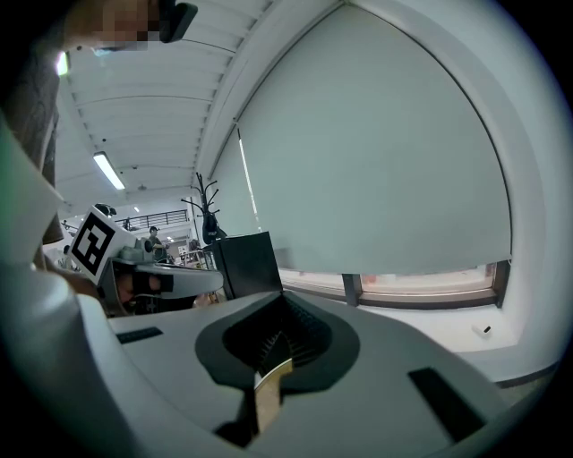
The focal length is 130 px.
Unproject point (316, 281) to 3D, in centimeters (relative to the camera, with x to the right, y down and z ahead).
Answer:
(30.2, 53.7, 129.9)

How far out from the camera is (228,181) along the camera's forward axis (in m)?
1.86

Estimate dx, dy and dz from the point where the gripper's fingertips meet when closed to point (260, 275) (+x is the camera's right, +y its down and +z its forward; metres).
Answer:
(-0.157, 0.255, 0.730)

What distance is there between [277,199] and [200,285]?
102.3cm

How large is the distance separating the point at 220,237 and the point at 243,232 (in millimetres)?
601

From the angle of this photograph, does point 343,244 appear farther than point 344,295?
No

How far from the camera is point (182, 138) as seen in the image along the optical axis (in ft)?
5.53

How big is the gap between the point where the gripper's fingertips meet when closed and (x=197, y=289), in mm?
101

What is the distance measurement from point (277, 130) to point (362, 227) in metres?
0.97

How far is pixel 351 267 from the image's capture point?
28.68 inches

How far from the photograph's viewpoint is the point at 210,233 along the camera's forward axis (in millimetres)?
1065

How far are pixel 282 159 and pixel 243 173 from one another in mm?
681

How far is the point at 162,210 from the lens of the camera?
5.16m

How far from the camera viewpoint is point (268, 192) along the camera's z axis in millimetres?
1187

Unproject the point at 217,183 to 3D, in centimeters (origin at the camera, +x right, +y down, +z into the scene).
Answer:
(-130.1, -83.2, 231.9)

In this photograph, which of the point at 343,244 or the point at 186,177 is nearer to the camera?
the point at 343,244

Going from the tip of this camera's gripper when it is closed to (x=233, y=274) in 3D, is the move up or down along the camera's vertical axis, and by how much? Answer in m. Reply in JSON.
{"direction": "down", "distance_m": 0.209}

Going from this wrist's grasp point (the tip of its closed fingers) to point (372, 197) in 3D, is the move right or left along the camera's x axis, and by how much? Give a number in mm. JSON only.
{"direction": "right", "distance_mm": 421}

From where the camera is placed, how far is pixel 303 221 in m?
0.95

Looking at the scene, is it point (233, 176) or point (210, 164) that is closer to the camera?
point (233, 176)

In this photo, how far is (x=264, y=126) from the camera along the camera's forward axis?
3.491ft

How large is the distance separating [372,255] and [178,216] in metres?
7.73

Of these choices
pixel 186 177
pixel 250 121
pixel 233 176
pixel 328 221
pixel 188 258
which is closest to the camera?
pixel 328 221

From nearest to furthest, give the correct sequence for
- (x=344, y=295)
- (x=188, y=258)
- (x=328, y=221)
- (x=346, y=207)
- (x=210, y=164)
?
(x=346, y=207)
(x=328, y=221)
(x=344, y=295)
(x=210, y=164)
(x=188, y=258)

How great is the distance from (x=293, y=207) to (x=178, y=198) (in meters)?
3.85

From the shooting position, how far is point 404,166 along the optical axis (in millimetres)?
449

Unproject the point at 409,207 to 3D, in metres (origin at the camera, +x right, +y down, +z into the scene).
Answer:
(0.534, -0.092, 0.467)
